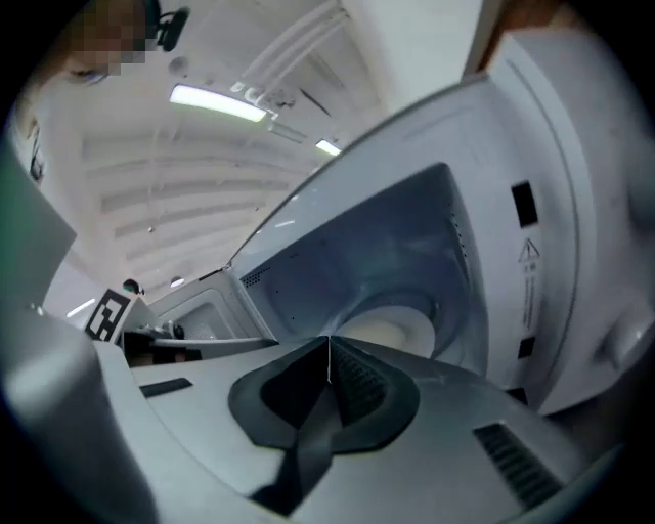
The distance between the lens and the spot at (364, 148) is 0.076m.
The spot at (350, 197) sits 0.093m from the camera.
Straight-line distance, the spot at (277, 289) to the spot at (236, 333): 0.108m.
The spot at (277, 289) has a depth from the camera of 0.286m.
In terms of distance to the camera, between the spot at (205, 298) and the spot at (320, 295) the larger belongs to the spot at (320, 295).
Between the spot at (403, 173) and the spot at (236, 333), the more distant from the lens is the spot at (236, 333).
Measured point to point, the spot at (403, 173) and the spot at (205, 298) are 0.284m apart.
